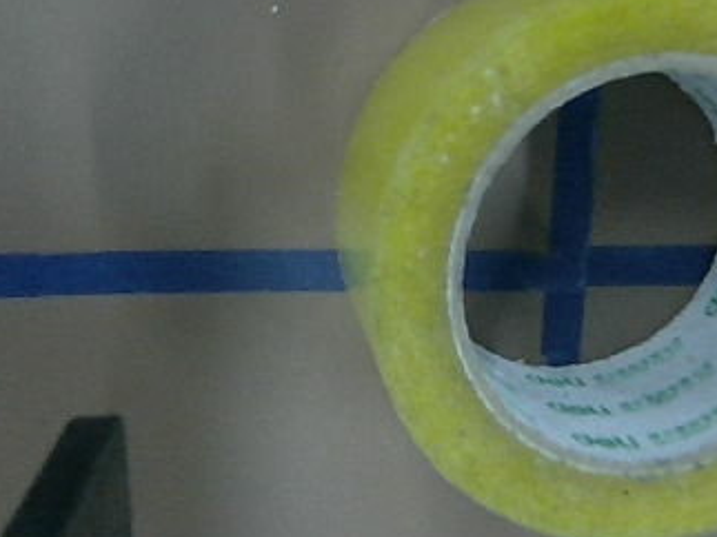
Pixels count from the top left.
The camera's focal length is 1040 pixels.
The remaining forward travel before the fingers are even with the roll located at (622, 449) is 4.5cm.
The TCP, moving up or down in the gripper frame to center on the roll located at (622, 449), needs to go 2.2cm down.
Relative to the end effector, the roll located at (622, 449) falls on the right.
